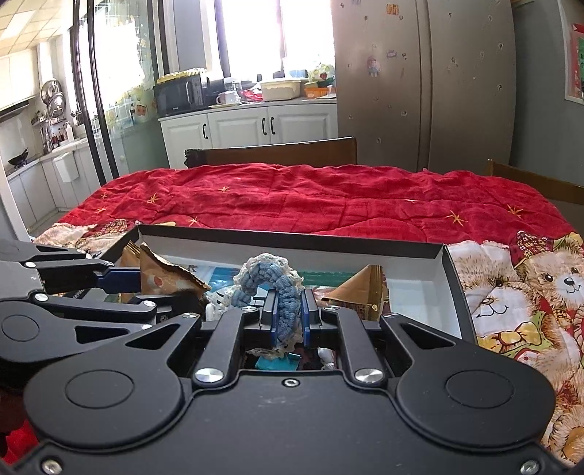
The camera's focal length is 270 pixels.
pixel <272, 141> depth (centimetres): 168.9
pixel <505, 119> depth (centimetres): 91.9
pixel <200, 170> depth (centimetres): 51.0
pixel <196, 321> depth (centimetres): 8.2
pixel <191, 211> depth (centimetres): 38.6
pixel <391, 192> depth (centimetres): 38.6
